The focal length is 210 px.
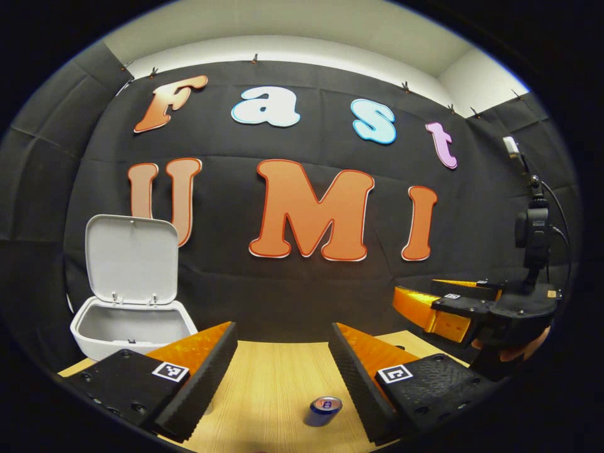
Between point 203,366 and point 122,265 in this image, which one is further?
point 122,265

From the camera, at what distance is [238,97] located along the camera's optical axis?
621 millimetres

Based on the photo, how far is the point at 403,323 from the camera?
0.70 metres

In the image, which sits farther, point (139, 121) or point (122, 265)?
point (139, 121)

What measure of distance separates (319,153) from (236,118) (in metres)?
0.34

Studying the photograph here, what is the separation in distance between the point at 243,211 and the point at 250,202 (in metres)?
0.04

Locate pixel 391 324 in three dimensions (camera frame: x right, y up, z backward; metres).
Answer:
(0.386, -0.459, -0.695)

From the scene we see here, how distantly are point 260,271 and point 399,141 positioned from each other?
2.493 ft

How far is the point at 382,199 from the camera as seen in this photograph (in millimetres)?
641

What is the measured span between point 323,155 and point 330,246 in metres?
0.35

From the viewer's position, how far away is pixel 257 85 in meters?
0.64

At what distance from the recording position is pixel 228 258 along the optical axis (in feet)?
1.91

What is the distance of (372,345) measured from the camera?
0.327 feet

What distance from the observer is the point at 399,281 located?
0.65 metres

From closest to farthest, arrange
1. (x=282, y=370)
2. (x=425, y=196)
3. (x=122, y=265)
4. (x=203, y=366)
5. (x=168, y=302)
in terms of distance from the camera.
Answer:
(x=203, y=366), (x=122, y=265), (x=168, y=302), (x=282, y=370), (x=425, y=196)

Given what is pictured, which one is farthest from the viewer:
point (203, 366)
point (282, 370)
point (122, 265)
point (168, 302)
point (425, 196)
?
point (425, 196)

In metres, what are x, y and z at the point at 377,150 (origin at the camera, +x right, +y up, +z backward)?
(0.281, 0.310, -0.650)

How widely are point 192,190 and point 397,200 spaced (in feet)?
2.21

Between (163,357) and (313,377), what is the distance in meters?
0.60

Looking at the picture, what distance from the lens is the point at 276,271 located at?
614 mm

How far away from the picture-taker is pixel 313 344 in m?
0.68

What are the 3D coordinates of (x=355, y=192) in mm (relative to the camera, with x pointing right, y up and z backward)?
(177, 124, -632)

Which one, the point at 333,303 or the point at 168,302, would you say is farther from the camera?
the point at 333,303
